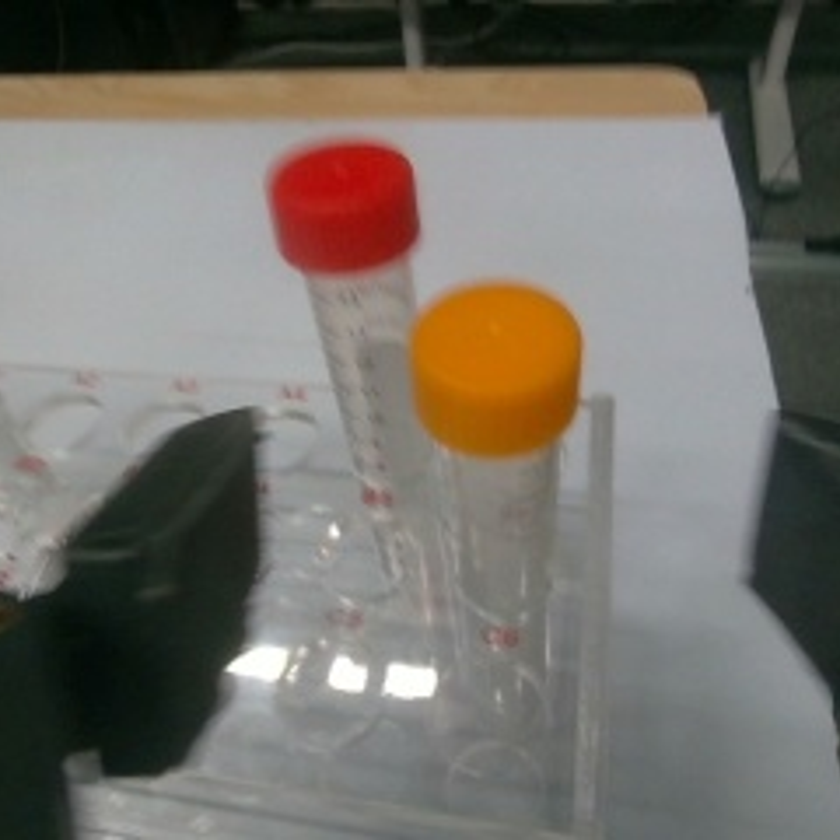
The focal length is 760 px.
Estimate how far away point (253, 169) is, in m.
0.36
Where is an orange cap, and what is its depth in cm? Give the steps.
Pixel: (498, 341)
Endpoints: (495, 281), (495, 453)
Apparent span = 453 - 281 = 172 px
Physical span ~ 2.2 cm
Distance from the camera = focal length * physical span / apparent span = 760 * 2.2 / 172 = 9.7 cm
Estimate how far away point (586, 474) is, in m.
0.14
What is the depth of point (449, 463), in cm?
9.9
